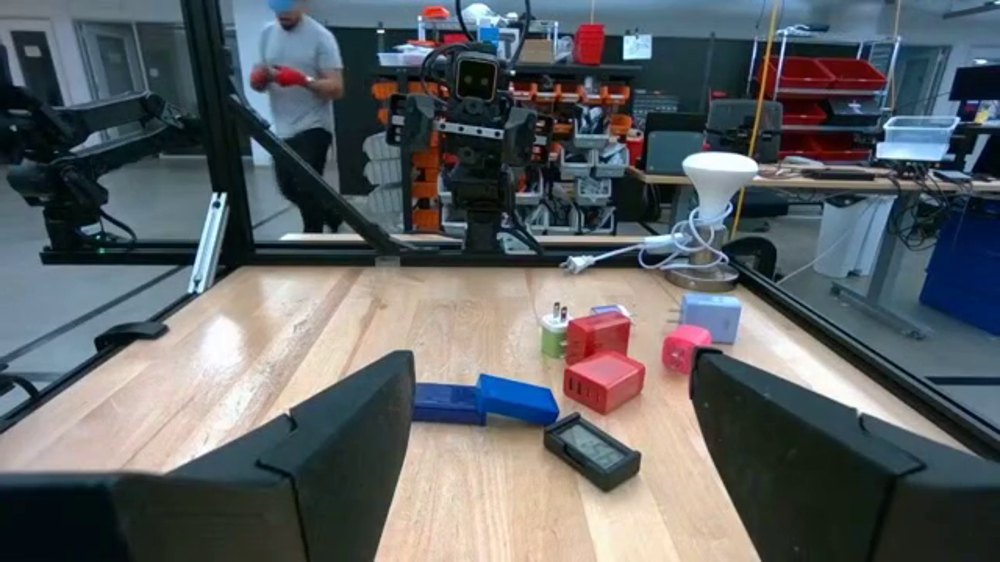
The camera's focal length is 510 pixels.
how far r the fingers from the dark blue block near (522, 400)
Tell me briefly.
About 28.3 cm.
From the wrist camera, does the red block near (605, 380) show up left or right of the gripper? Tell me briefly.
The red block near (605, 380)? right.
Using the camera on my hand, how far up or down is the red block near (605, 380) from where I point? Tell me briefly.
Just 16.0 cm down.
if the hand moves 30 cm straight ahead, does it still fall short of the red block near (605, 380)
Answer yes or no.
no
